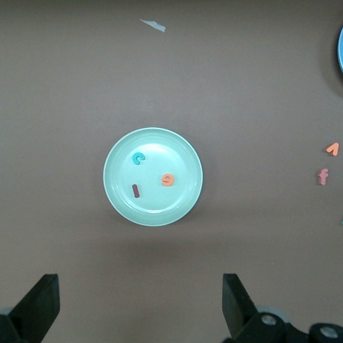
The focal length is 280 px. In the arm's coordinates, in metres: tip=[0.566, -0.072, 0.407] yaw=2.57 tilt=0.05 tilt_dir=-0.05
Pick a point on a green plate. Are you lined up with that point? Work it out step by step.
Green plate: pixel (175, 153)
Where the gripper would land: (163, 182)
Offset right in the picture ≈ 0.025 m
Offset up in the picture ≈ 0.059 m
Picture right, in the arm's axes = (cos(yaw), sin(yaw)) = (cos(2.57), sin(2.57)) = (-0.841, 0.541)
Picture up, in the arm's axes = (-sin(yaw), cos(yaw)) = (-0.541, -0.841)
Move = offset right · picture right + offset up · picture up = 0.025 · (-0.841, 0.541) + 0.059 · (-0.541, -0.841) = (-0.053, -0.036) m
Goal = tip + move = (0.566, -0.072) + (-0.053, -0.036) = (0.513, -0.108) m
Length of the move = √((-0.053)² + (-0.036)²) = 0.064 m
Lined up (within 0.02 m)? 0.064 ≥ 0.02, so no
